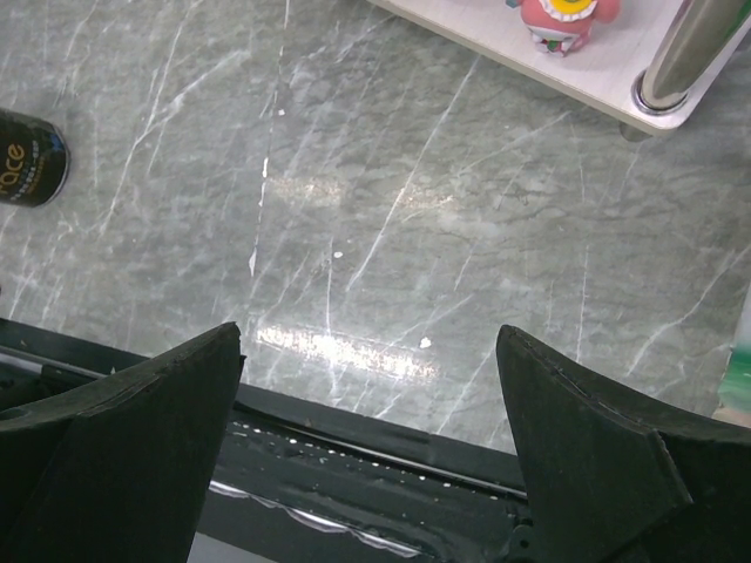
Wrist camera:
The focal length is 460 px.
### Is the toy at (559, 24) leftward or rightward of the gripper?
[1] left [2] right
2

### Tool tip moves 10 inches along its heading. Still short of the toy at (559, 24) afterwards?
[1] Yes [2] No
2

